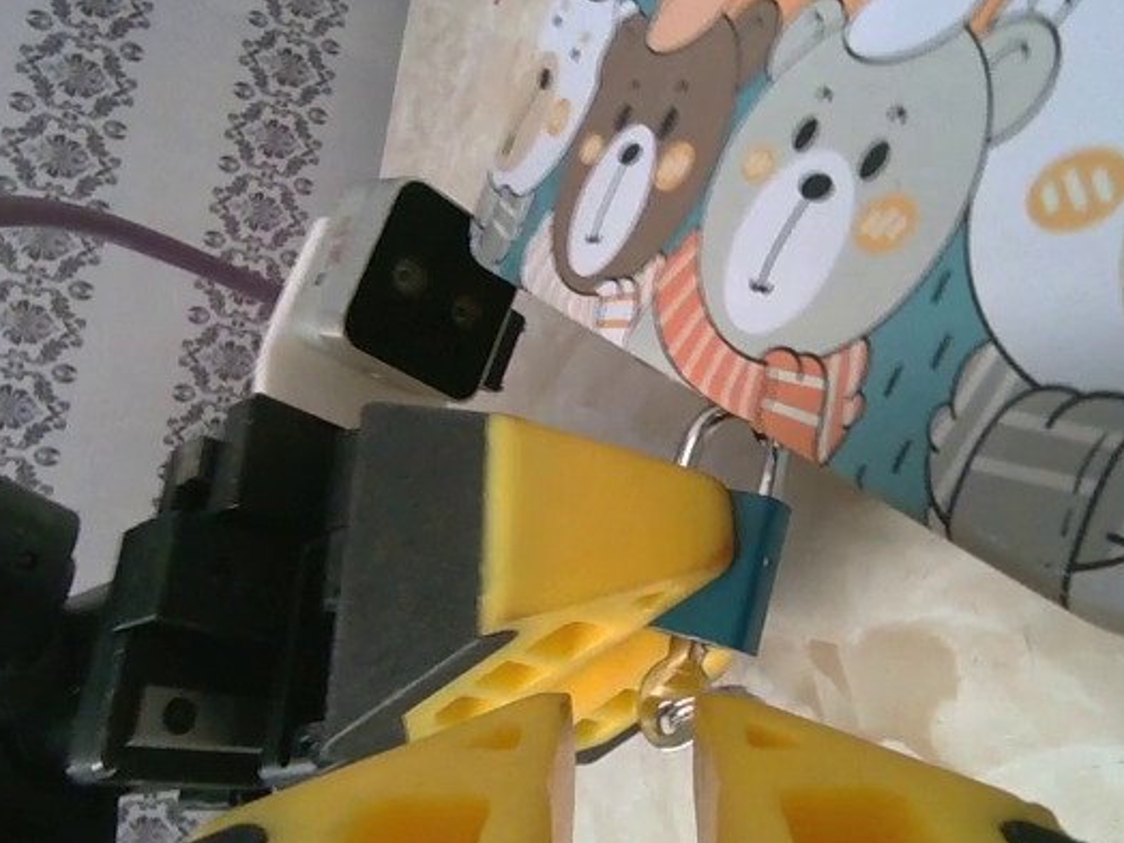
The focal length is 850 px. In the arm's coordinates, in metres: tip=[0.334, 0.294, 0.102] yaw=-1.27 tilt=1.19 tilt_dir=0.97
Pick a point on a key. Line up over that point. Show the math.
Key: at (672, 704)
Spot straight below the gripper: (1092, 730)
Gap right in the image ≈ -0.035 m
Gap up in the image ≈ 0.006 m
Image right, in the arm's axes = (cos(yaw), sin(yaw)) = (cos(-1.27), sin(-1.27)) = (0.296, -0.955)
Image up, in the arm's axes = (-sin(yaw), cos(yaw)) = (0.955, 0.296)
Move = gap right · image right + gap up · image up = -0.035 · (0.296, -0.955) + 0.006 · (0.955, 0.296) = (-0.005, 0.035) m
Goal = tip + move = (0.334, 0.294) + (-0.005, 0.035) = (0.329, 0.329) m
Length of the move = √((-0.005)² + 0.035²) = 0.035 m
Lined up to begin with (within 0.02 m)? 0.035 ≥ 0.02, so no
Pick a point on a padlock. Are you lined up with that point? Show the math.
Padlock: at (747, 567)
Spot straight below the gripper: (1092, 730)
Gap right in the image ≈ -0.015 m
Gap up in the image ≈ 0.025 m
Image right, in the arm's axes = (cos(yaw), sin(yaw)) = (cos(-1.27), sin(-1.27)) = (0.296, -0.955)
Image up, in the arm's axes = (-sin(yaw), cos(yaw)) = (0.955, 0.296)
Move = gap right · image right + gap up · image up = -0.015 · (0.296, -0.955) + 0.025 · (0.955, 0.296) = (0.019, 0.022) m
Goal = tip + move = (0.334, 0.294) + (0.019, 0.022) = (0.353, 0.316) m
Length of the move = √(0.019² + 0.022²) = 0.029 m
Lined up (within 0.02 m)? 0.029 ≥ 0.02, so no
